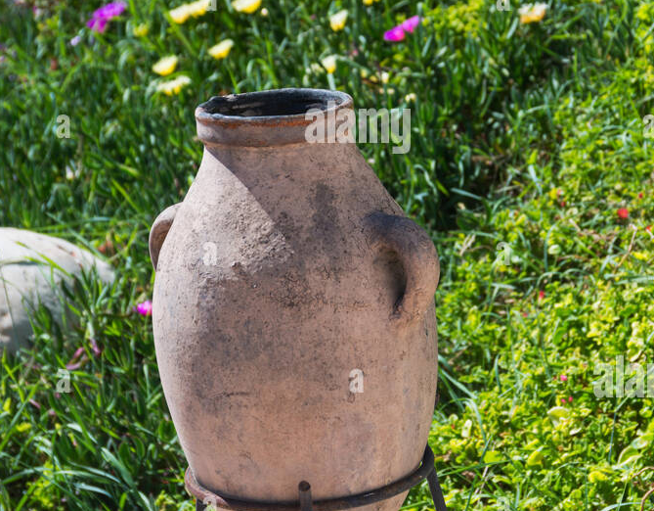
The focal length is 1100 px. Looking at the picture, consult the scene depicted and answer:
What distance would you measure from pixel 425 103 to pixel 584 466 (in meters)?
1.50

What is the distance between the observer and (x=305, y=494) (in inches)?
84.3

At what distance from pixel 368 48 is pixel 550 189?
1.14 meters

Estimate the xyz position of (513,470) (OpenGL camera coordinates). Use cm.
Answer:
(49, -56, -290)

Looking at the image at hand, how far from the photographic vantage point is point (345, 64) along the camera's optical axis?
424 centimetres

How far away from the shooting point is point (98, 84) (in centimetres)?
482

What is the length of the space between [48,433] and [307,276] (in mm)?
1659

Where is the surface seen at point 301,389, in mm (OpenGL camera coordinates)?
(-47, -246, -2055)

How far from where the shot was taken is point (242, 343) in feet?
6.72

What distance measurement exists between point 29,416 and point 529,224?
1682 millimetres

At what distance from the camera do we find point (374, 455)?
7.13ft

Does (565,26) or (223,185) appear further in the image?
(565,26)

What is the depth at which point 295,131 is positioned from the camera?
6.76 feet

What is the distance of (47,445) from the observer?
3.32 metres

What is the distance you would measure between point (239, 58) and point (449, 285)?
5.49 feet

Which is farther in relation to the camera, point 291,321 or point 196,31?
point 196,31

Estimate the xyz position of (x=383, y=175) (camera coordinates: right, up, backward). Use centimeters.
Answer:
(20, 28, -379)

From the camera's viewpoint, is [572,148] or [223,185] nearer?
[223,185]

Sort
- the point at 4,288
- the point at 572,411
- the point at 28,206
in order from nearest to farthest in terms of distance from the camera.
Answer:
the point at 572,411 → the point at 4,288 → the point at 28,206

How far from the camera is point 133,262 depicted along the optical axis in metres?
3.88

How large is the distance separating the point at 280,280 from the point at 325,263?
89 millimetres

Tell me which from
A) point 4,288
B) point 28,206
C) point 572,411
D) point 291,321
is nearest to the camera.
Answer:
point 291,321

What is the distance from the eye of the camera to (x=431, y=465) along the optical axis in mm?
2327
